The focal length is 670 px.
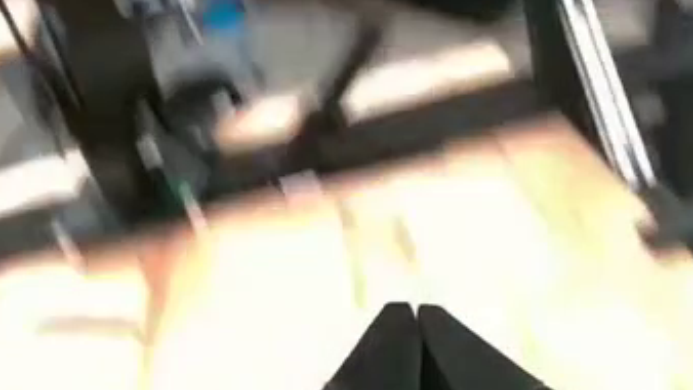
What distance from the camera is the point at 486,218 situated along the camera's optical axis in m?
0.449

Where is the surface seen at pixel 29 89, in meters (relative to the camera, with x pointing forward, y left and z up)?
(0.518, 0.245, 0.081)

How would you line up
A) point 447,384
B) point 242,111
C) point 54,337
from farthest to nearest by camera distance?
point 242,111, point 54,337, point 447,384

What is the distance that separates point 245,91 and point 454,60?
22.3cm

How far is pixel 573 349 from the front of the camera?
13.21 inches

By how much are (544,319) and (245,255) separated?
21.7 centimetres

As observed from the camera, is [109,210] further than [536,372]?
Yes

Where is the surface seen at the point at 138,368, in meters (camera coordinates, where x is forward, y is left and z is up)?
(0.403, 0.127, -0.106)

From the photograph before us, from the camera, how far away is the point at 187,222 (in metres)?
0.534

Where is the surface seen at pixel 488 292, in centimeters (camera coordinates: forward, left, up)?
(38.7, -8.4, -5.7)

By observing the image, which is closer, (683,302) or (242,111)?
(683,302)

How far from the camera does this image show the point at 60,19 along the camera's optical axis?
1.517 ft

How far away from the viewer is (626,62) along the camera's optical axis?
535 mm

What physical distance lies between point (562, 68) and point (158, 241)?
340mm

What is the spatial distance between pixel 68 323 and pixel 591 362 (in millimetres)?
342

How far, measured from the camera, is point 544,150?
0.501 metres

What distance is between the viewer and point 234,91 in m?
0.705

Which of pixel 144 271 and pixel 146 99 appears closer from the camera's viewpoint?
pixel 144 271

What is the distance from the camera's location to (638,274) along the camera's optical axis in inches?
14.58

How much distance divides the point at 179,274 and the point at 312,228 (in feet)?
0.331

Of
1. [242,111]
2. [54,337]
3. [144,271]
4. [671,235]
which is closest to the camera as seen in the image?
[671,235]

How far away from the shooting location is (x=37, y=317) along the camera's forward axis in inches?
18.60

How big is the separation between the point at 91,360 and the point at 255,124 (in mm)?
278
